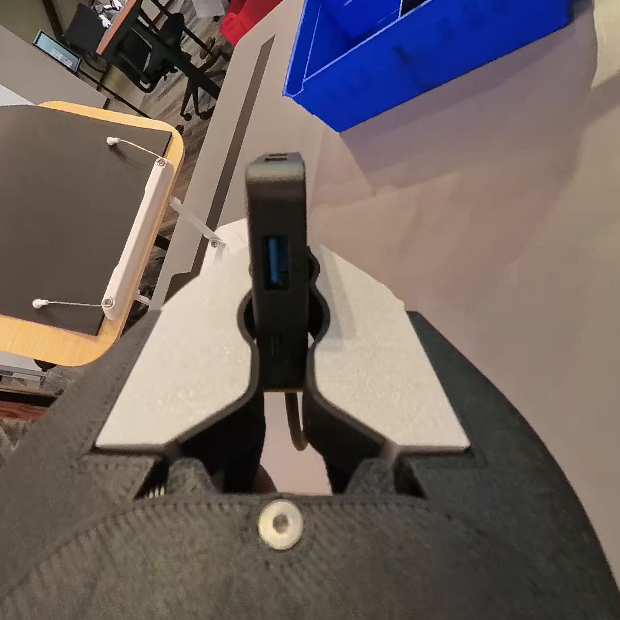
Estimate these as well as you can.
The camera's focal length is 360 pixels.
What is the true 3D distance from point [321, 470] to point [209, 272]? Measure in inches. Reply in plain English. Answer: Straight line: 12.0 inches.
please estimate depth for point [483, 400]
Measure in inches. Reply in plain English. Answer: The camera is 3.0 inches from point [483, 400].
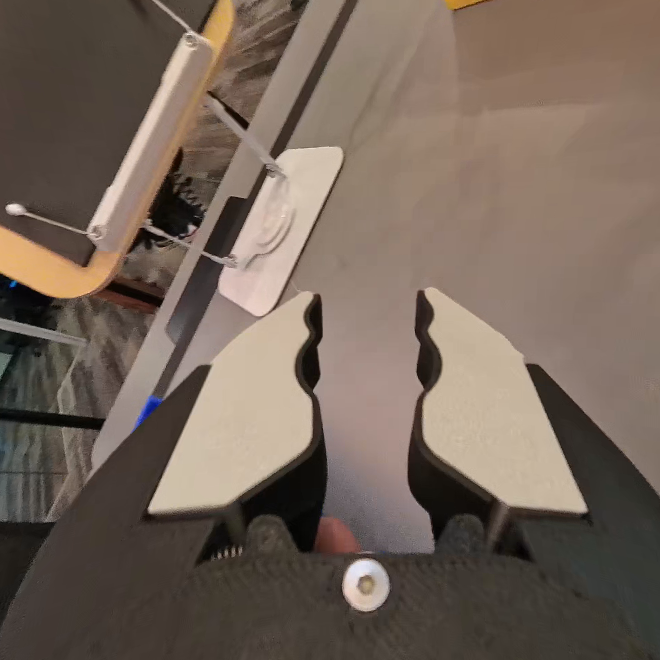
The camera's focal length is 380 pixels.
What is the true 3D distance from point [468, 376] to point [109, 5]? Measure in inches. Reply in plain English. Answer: Straight line: 19.0 inches.
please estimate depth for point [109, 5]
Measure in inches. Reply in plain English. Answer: The camera is 14.5 inches from point [109, 5].
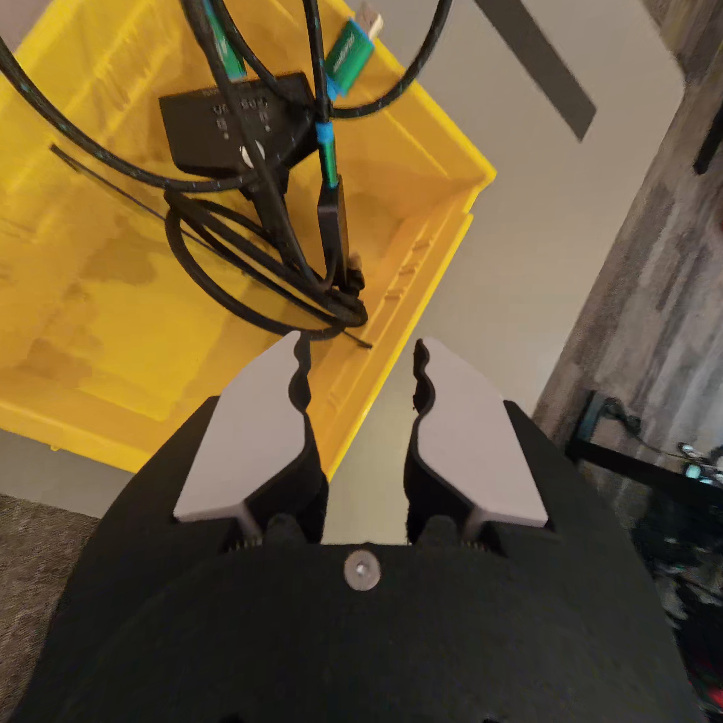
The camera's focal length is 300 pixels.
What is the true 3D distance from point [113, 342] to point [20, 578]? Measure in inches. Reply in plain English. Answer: Straight line: 42.1 inches.
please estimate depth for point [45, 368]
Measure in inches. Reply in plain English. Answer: The camera is 8.4 inches from point [45, 368].
